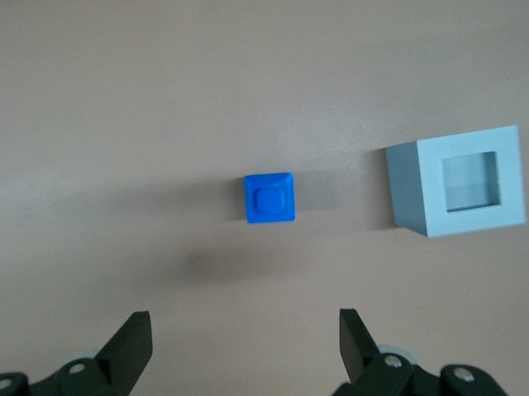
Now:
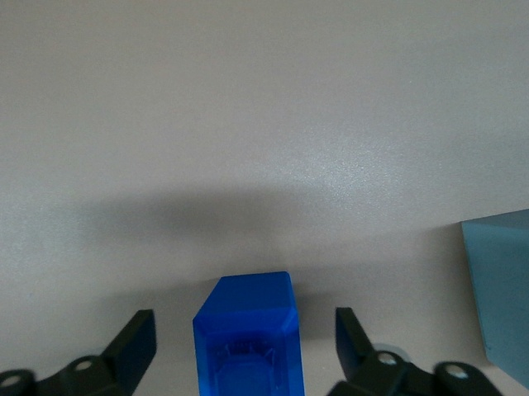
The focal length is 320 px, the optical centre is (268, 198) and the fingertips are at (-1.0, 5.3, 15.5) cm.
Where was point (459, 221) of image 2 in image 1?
[383, 147]
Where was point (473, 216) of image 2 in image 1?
[391, 144]
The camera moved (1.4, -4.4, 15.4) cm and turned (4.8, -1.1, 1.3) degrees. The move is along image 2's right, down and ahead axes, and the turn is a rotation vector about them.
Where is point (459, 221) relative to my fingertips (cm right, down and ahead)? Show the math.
In image 1: (383, 147)
Lens distortion: small
Corrected for the turn = (383, 147) rotated by (-4.8, 1.1, -1.3) degrees = (388, 171)
Disparity in x = 388 - 459 = -71 px
Pixels from centre = 388 - 268 = 120 px
Depth = (focal length × move right - pixels from centre × move ahead) / disparity = (320 × 1.4 - 120 × 15.4) / (-71) = (448 - 1848) / (-71) = -1400 / (-71) = 19.7 cm
Right of the camera = (x - centre x) × depth / focal length = (459 - 268) × 19.7 / 320 = 11.8 cm
Down from the camera = (y - centre y) × depth / focal length = (221 - 198) × 19.7 / 320 = 1.4 cm
From the fingertips = (right, down, depth) - fingertips = (11.8, 1.4, 19.7) - (-1.0, 5.3, 15.5) = (12.8, -3.9, 4.2) cm
Between the fingers? no
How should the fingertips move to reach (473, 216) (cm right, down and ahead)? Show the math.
In image 1: (391, 144)
Lens distortion: small
Corrected for the turn = (391, 144) rotated by (-4.8, 1.1, -1.3) degrees = (396, 168)
Disparity in x = 396 - 473 = -77 px
Pixels from centre = 396 - 268 = 128 px
Depth = (focal length × move right - pixels from centre × move ahead) / disparity = (320 × 1.4 - 128 × 15.4) / (-77) = (448 - 1971.2) / (-77) = -1523.2 / (-77) = 19.8 cm
Right of the camera ≈ 12.9 cm
Down from the camera ≈ 1.1 cm
From the fingertips = (right, down, depth) - fingertips = (12.9, 1.1, 19.8) - (-1.0, 5.3, 15.5) = (13.9, -4.2, 4.3) cm
Between the fingers? no
